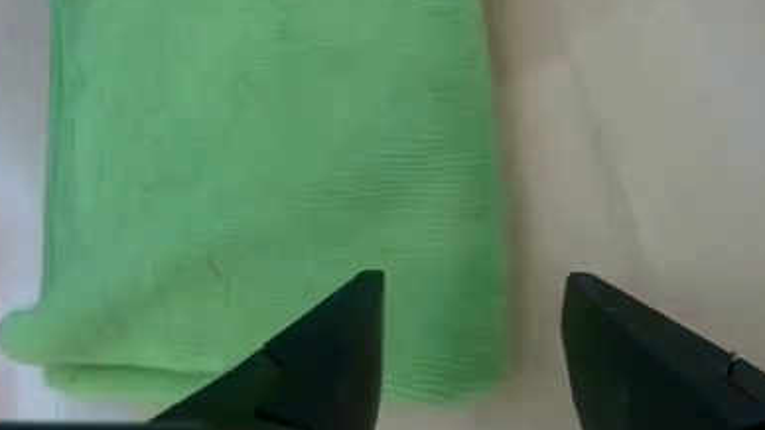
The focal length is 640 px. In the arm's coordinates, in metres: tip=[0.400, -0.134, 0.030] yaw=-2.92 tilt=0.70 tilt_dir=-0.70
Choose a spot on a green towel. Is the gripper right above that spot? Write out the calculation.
Green towel: pixel (255, 91)
Spot straight below the gripper: (536, 310)
Gap right in the image ≈ -0.074 m
Gap up in the image ≈ 0.060 m
Image right, in the arm's axes = (cos(yaw), sin(yaw)) = (cos(-2.92), sin(-2.92)) = (-0.976, -0.220)
Image up, in the arm's axes = (-sin(yaw), cos(yaw)) = (0.220, -0.976)
Move = gap right * image right + gap up * image up = -0.074 * (-0.976, -0.220) + 0.060 * (0.220, -0.976) = (0.085, -0.042) m
Target = tip + move = (0.400, -0.134) + (0.085, -0.042) = (0.485, -0.176) m
Distance to move = sqrt(0.085^2 + (-0.042)^2) = 0.095 m
Lined up (within 0.02 m)? 0.095 >= 0.02, so no
